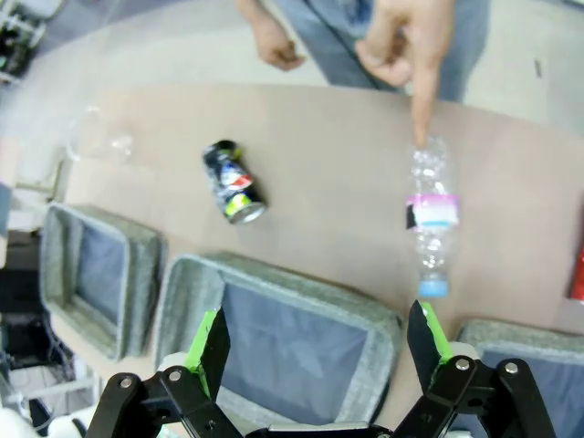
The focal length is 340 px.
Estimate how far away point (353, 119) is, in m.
0.406
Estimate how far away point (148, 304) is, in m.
0.493
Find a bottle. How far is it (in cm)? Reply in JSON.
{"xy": [429, 213], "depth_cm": 31.3}
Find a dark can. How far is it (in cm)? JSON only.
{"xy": [232, 180], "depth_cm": 41.9}
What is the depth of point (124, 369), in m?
0.540
